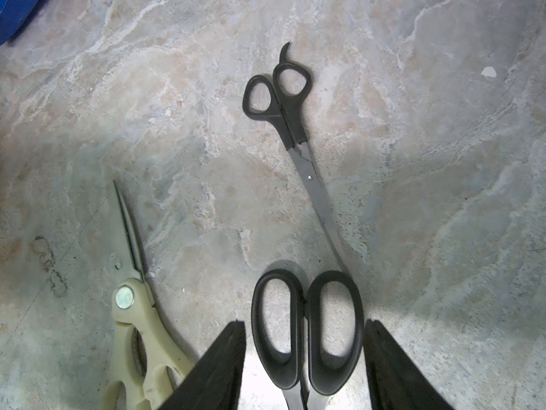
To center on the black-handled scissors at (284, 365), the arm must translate left.
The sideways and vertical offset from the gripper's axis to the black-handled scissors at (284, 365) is 1 centimetre to the left and 6 centimetres down.
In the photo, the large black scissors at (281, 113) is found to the left of the gripper.
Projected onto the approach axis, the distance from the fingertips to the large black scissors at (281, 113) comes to 11 centimetres.
